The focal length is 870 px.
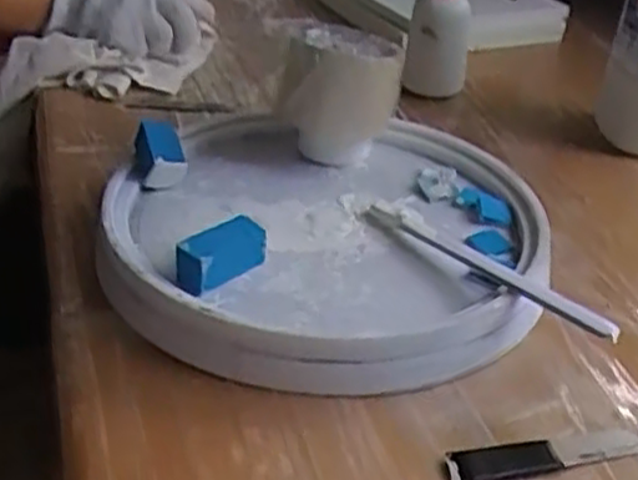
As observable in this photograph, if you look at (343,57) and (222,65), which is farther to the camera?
(222,65)

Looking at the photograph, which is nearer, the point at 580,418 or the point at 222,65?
the point at 580,418

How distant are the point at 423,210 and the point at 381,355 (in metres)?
0.17

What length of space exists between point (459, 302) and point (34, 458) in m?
1.07

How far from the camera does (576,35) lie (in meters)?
1.02

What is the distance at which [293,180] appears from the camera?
2.093 ft

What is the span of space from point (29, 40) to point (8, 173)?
135mm

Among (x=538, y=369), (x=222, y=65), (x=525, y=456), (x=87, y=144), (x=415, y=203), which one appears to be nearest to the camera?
(x=525, y=456)

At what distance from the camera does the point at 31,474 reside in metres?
1.40

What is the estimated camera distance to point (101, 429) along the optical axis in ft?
1.50

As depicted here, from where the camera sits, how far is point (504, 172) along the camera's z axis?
65.4 centimetres

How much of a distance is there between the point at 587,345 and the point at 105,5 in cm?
59.4

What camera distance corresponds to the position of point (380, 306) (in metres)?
0.52

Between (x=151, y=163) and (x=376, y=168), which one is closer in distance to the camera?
(x=151, y=163)

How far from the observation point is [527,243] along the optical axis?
563mm

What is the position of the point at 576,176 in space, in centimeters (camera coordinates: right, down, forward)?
(23.1, -5.7, 77.2)

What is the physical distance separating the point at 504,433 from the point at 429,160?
0.27 meters

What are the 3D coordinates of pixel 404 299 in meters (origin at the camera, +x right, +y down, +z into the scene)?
(0.050, 0.035, 0.512)

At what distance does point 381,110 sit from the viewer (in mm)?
647

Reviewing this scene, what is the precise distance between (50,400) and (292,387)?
94.6 centimetres

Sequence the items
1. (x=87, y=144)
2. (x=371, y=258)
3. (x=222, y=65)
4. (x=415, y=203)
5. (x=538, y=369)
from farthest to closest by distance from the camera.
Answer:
(x=222, y=65), (x=87, y=144), (x=415, y=203), (x=371, y=258), (x=538, y=369)

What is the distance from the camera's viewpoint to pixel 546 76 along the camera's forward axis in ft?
3.39

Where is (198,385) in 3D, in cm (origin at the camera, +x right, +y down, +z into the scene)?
(-6.7, 8.1, 48.8)
